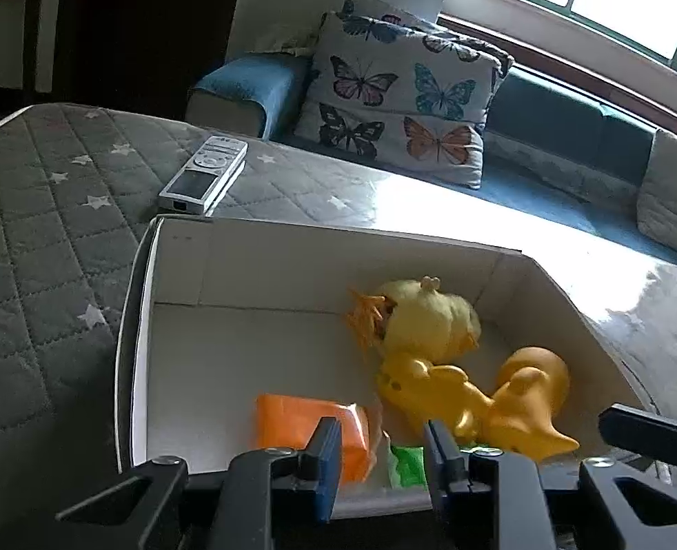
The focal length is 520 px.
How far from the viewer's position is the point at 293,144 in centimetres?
148.8

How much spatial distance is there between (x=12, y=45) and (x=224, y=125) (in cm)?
159.1

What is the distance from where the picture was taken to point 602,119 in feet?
5.653

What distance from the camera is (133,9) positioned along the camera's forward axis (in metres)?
1.963

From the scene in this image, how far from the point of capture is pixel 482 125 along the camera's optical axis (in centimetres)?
160.7

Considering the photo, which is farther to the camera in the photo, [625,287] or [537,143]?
[537,143]

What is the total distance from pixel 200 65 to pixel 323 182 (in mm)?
1787

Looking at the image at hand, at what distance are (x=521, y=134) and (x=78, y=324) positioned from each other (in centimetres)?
180.0

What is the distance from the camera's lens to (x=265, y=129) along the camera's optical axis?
1.246 meters

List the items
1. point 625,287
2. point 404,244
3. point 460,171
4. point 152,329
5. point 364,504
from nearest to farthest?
point 364,504 → point 152,329 → point 404,244 → point 625,287 → point 460,171

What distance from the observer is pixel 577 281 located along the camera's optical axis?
51.9 cm

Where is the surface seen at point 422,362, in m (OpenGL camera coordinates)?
(0.048, -0.051, -0.291)

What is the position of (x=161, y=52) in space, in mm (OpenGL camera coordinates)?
(-800, 991, -2034)

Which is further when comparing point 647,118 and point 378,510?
point 647,118

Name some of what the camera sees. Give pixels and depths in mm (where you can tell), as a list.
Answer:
- green packet (407, 462): 244 mm
- butterfly cushion (403, 104): 1556 mm
- white remote (203, 173): 479 mm
- yellow plush chick (427, 315): 311 mm
- white cardboard box (187, 270): 316 mm
- orange packet (304, 425)

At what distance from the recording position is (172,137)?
1.885ft

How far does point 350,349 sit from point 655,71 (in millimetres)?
2713

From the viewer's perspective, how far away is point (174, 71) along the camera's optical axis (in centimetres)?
206.4
